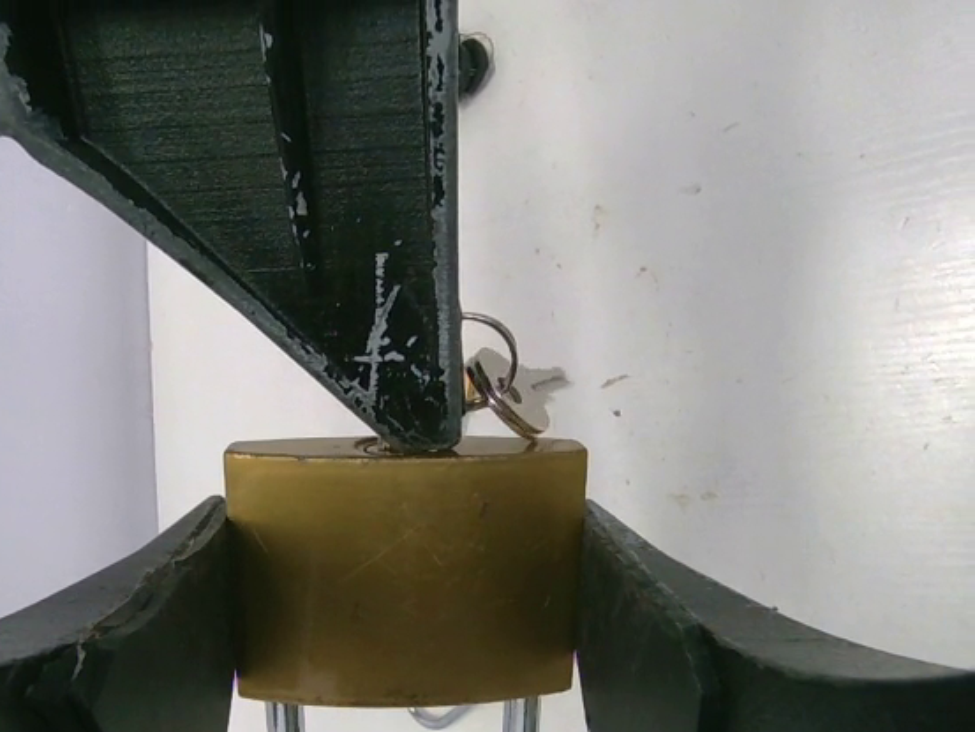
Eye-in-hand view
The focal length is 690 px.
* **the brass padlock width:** 6.1 cm.
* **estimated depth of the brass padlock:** 12.2 cm.
